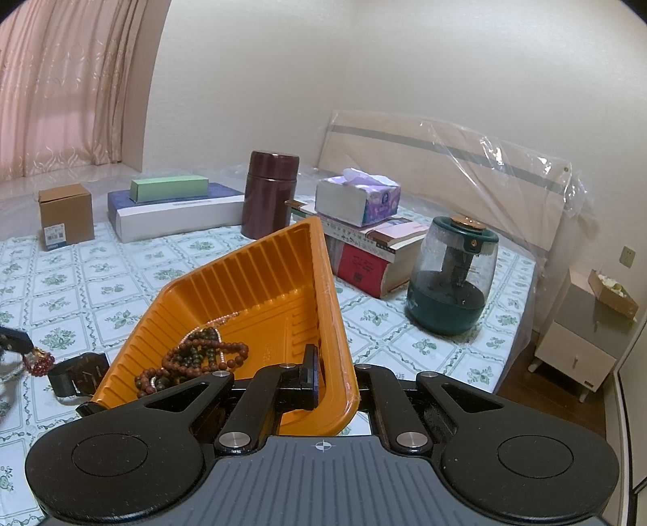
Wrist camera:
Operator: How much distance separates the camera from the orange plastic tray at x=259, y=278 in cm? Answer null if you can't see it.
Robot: 33.1
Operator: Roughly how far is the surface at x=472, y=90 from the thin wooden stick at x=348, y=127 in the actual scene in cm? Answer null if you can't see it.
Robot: null
